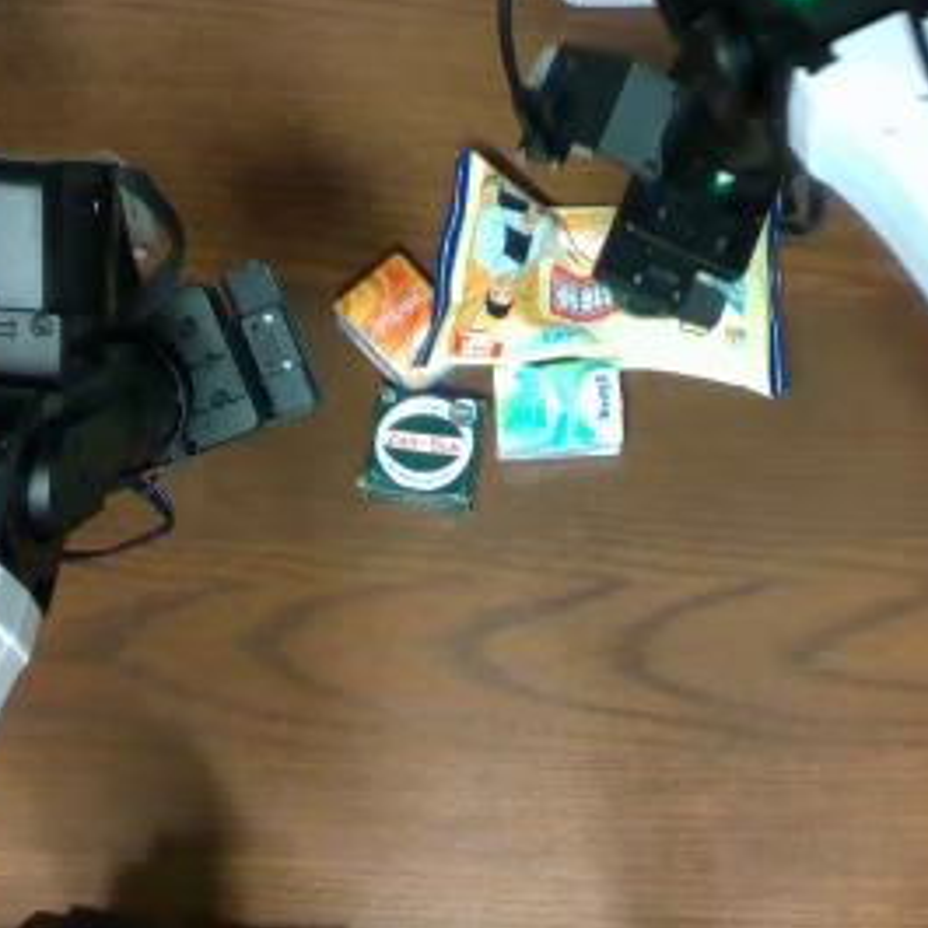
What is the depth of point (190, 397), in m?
0.650
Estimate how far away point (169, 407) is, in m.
0.629
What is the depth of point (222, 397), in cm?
64.8
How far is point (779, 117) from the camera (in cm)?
60.3
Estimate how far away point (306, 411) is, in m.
0.665
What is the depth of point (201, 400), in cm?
65.0
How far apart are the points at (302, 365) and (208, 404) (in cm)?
4.2
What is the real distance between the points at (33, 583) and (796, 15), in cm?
32.9
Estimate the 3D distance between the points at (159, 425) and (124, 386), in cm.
3.0
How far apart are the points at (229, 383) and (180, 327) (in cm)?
3.0
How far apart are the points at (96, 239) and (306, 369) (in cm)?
13.0
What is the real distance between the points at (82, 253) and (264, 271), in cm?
12.3
